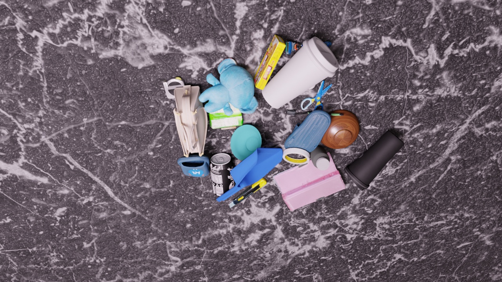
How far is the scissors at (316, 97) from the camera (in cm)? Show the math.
Opposite edges: (304, 110), (331, 84)
True size across the line of sight: about 12.4 cm
Apparent size = sqrt((331 - 304)^2 + (110 - 84)^2) = 37 px
Focal length: about 360 px
Distance from the camera = focal length * true size / apparent size = 360 * 12.4 / 37 = 120.6 cm
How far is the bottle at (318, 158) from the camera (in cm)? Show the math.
Opposite edges: (314, 149), (327, 168)
True size across the line of sight: about 7.9 cm
Apparent size = sqrt((327 - 314)^2 + (168 - 149)^2) = 23 px
Distance from the camera = focal length * true size / apparent size = 360 * 7.9 / 23 = 123.7 cm
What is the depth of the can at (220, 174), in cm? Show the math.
Opposite edges: (218, 153), (220, 196)
True size across the line of sight: about 15.2 cm
Apparent size = sqrt((220 - 218)^2 + (196 - 153)^2) = 43 px
Distance from the camera = focal length * true size / apparent size = 360 * 15.2 / 43 = 127.3 cm
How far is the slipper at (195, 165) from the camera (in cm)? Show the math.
Opposite edges: (177, 163), (209, 163)
True size across the line of sight: about 10.8 cm
Apparent size = 209 - 177 = 32 px
Distance from the camera = focal length * true size / apparent size = 360 * 10.8 / 32 = 121.5 cm
